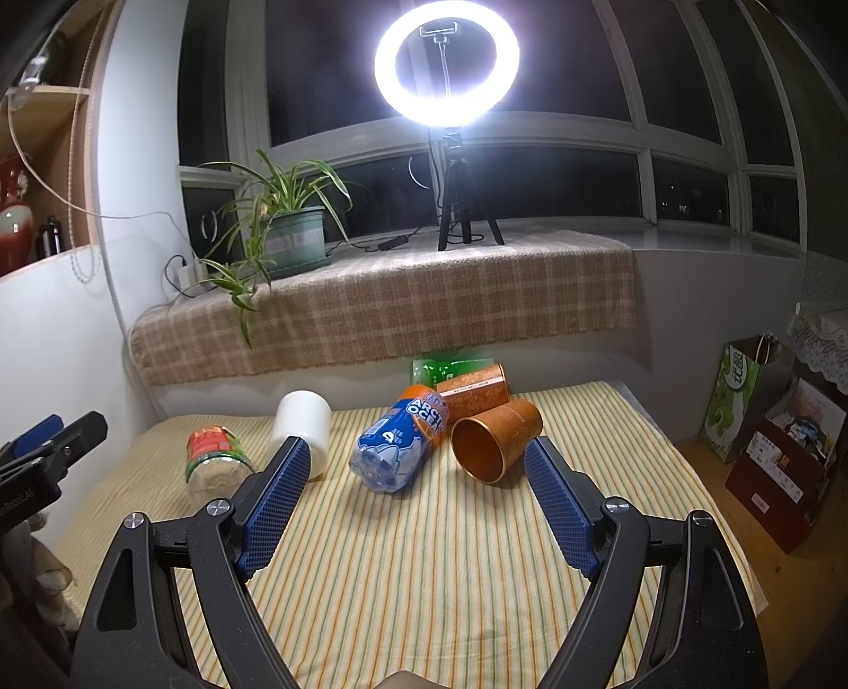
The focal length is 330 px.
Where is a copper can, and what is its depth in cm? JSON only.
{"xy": [472, 392], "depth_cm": 38.0}
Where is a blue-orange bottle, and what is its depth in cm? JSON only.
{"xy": [403, 445], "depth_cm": 30.4}
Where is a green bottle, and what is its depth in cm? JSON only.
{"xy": [440, 370], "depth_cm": 44.4}
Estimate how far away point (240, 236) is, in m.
1.060
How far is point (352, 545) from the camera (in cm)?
25.8
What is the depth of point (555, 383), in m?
0.492
